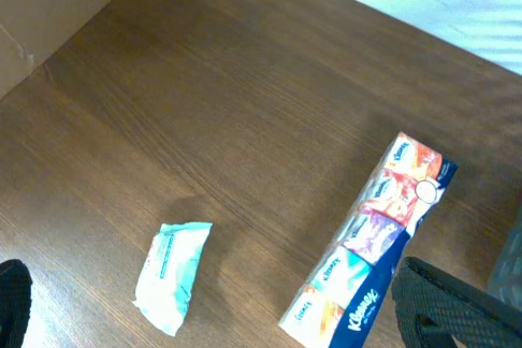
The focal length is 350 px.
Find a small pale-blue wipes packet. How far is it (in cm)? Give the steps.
Location: (173, 276)
Endpoints: (154, 325), (183, 223)
Size in the image = √((183 - 154)² + (325 - 223)²) = 106 px
Real size ≈ 11.4 cm
Depth = focal length · real size / size in the image = 350 · 11.4 / 106 = 37.6 cm
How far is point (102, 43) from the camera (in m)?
0.591
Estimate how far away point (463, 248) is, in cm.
41.6
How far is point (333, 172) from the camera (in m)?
0.467
